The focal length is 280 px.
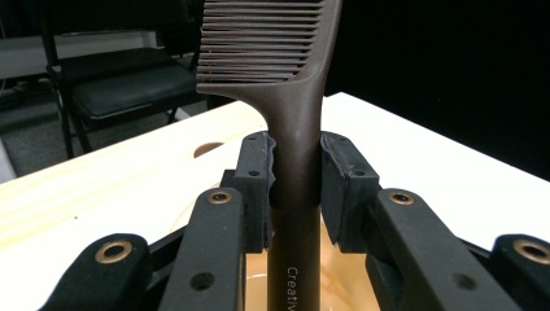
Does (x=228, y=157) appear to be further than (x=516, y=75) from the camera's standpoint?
No

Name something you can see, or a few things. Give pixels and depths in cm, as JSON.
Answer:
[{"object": "dark brown comb", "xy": [295, 156], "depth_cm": 9.9}]

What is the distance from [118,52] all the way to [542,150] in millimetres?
1378

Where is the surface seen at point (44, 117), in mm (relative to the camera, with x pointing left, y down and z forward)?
(1155, -193, 1399)

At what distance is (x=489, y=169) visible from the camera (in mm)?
345

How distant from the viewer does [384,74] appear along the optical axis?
1.02 meters

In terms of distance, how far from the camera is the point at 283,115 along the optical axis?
0.326 ft

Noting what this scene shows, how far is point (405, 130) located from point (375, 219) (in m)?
0.36

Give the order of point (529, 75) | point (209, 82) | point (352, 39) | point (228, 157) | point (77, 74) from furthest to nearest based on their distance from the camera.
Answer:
1. point (352, 39)
2. point (77, 74)
3. point (529, 75)
4. point (228, 157)
5. point (209, 82)

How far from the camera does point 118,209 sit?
0.22 m

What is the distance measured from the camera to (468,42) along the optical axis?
31.48 inches

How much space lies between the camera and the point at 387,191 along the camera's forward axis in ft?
0.25

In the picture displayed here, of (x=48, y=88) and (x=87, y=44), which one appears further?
(x=48, y=88)

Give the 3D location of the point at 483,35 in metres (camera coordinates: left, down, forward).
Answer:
(-0.575, -0.333, 0.772)

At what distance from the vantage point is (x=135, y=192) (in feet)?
0.78

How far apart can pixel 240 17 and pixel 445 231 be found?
92mm

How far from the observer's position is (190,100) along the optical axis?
918 millimetres

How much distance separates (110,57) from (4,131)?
0.76 m
